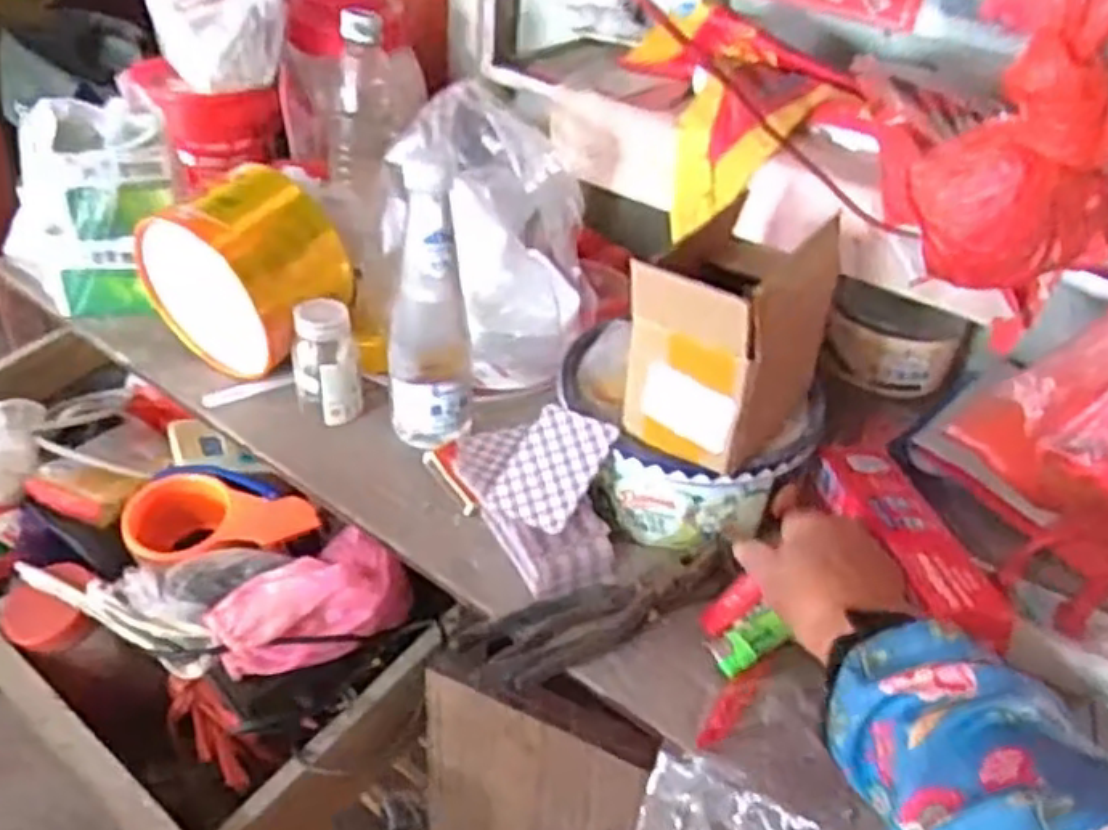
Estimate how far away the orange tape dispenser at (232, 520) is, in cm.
71.5
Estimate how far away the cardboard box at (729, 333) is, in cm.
62.7
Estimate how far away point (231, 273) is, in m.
0.71
